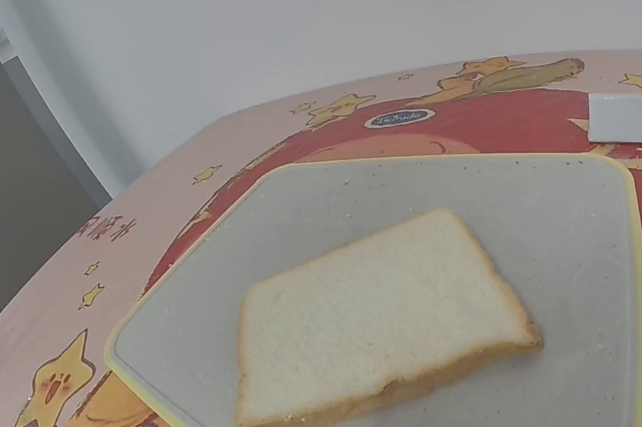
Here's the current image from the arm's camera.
How long would a straight line from the bread @ (408, 309) to the grey tray-like plate @ (555, 423) be?
a. 0.098 metres
b. 0.032 metres
c. 0.018 metres
d. 0.056 metres
d
Which sits further from the lens, the bread or the grey tray-like plate @ (555, 423)?
a. the bread
b. the grey tray-like plate
a
Length of the bread?
a. 0.146 metres
b. 0.039 metres
c. 0.061 metres
d. 0.094 metres
d
